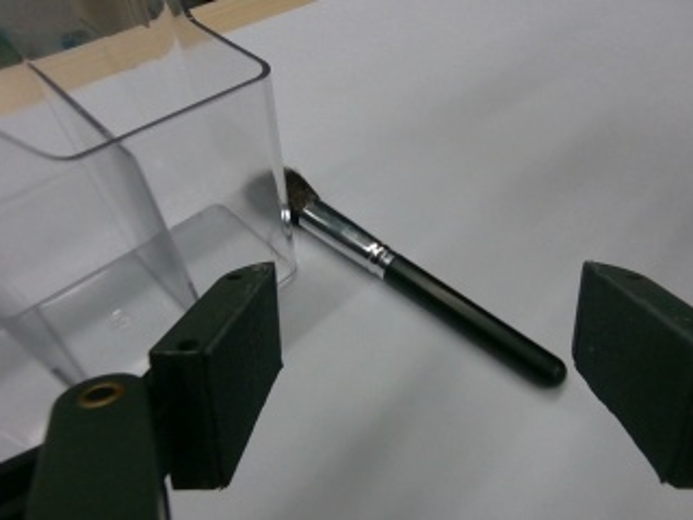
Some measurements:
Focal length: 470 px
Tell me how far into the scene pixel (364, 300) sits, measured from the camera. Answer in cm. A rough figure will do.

18 centimetres

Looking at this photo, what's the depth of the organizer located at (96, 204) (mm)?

113 millimetres

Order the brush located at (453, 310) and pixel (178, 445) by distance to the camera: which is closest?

pixel (178, 445)

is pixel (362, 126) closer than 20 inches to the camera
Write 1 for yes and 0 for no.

1

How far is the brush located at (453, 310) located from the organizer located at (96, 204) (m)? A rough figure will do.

0.12 metres

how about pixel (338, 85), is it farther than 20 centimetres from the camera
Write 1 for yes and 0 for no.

1

